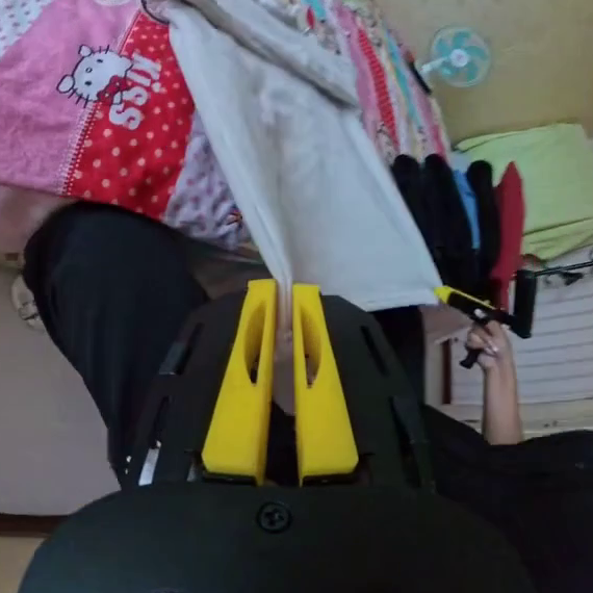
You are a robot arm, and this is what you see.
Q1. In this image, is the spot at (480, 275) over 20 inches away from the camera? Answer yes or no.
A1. Yes

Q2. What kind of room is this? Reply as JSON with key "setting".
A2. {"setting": "bedroom"}

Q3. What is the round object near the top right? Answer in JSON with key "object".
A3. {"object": "fan"}

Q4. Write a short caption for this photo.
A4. Two yellow-tipped grippers hold a pale piece of fabric beside colorful bedding.

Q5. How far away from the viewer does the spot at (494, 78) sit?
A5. Around 52.2 inches

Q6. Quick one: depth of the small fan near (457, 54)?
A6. Around 42.2 inches

